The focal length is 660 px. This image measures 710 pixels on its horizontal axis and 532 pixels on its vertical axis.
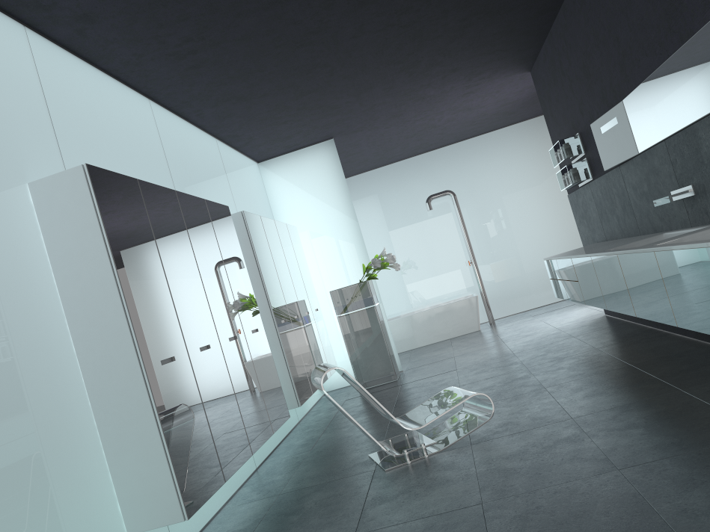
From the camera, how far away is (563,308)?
1230cm

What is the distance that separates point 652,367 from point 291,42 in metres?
4.39

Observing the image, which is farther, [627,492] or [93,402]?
[93,402]

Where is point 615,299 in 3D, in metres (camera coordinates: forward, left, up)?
(5.89, -2.30, -0.30)

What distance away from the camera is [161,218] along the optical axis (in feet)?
16.0

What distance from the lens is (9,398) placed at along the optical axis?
10.8 feet

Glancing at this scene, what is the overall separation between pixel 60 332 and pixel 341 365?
264 inches

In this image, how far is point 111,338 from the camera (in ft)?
12.9

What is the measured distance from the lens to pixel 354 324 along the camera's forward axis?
9494 millimetres

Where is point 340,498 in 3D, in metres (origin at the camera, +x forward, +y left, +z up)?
(4.67, 0.10, -1.65)

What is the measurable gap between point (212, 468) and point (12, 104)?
266 centimetres

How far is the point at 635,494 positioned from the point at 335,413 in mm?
5213

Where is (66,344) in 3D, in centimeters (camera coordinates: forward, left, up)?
(392, 171, -46)

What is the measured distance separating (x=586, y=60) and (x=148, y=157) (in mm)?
4684

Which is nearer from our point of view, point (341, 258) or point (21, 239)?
point (21, 239)

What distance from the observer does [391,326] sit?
1288 cm

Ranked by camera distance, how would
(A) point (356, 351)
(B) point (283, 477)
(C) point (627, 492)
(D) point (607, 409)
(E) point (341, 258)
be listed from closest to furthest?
1. (C) point (627, 492)
2. (D) point (607, 409)
3. (B) point (283, 477)
4. (A) point (356, 351)
5. (E) point (341, 258)

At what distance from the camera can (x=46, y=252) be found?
3999 millimetres

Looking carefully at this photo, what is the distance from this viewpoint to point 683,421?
417 centimetres

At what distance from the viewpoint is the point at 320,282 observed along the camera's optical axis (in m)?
10.4

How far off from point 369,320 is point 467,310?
3772 millimetres

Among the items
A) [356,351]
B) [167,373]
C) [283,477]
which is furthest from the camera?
[356,351]

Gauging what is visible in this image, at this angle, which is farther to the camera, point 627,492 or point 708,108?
point 708,108
